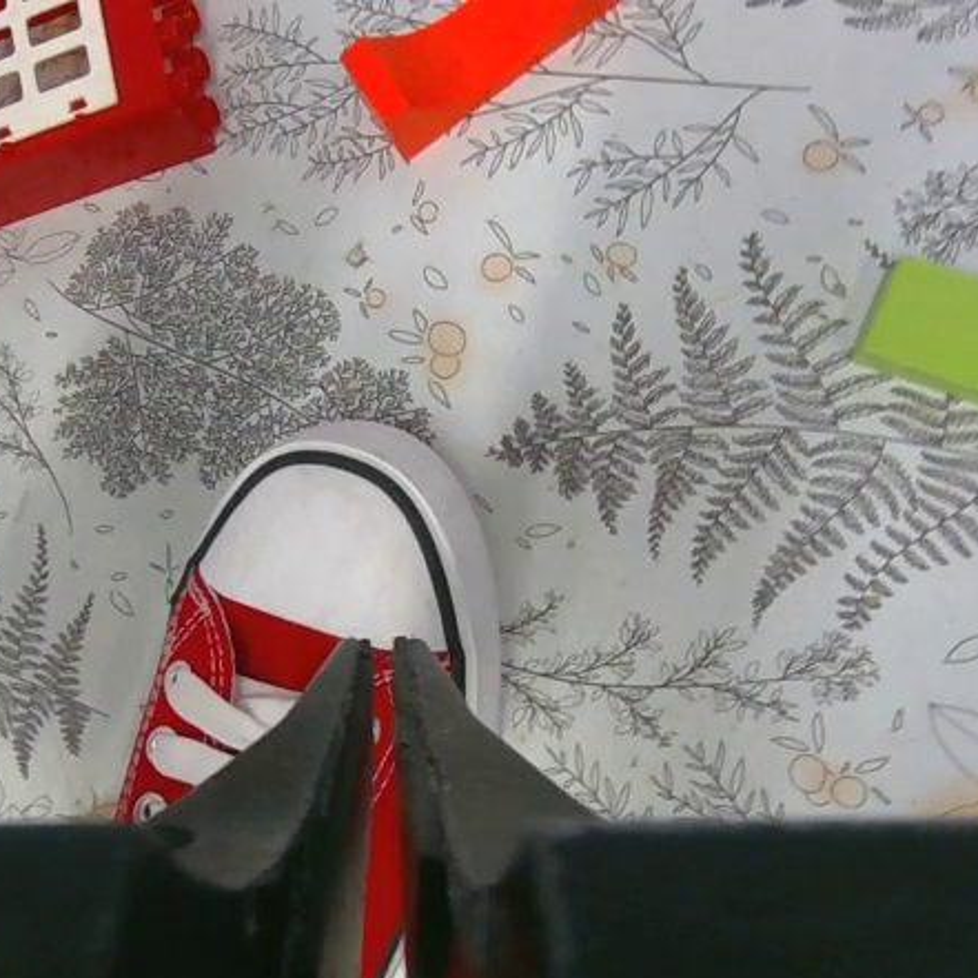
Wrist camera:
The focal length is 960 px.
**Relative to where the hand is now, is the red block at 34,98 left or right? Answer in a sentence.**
Aligning the TCP with the red block at 34,98 requires a shift to the left.

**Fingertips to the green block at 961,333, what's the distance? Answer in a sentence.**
The green block at 961,333 is located 17.5 cm from the end effector's fingertips.

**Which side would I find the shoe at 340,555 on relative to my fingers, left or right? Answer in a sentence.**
Horizontally, the shoe at 340,555 is offset from the gripper to the left.

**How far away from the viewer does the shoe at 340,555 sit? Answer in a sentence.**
Measured from the camera, the shoe at 340,555 is 22.9 cm away.

